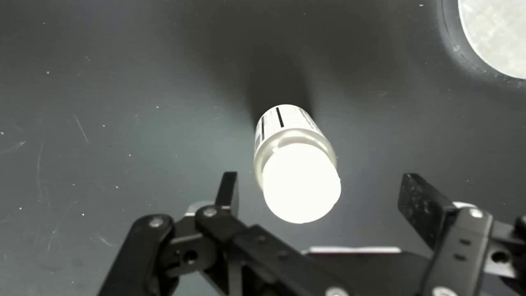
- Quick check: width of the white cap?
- 1.6in
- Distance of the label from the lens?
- 8.2in
